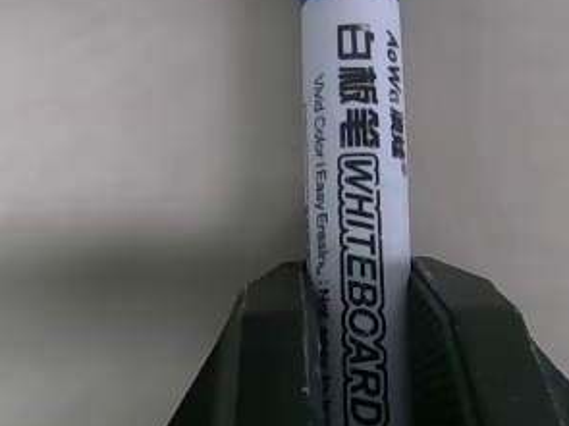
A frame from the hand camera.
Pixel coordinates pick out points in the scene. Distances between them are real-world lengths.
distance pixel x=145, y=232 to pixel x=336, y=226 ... 2.8 cm
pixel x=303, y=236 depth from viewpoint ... 10.4 cm
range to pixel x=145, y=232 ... 10.4 cm
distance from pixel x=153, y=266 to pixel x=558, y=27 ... 6.7 cm
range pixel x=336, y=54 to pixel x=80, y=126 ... 3.8 cm
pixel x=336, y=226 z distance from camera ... 9.3 cm
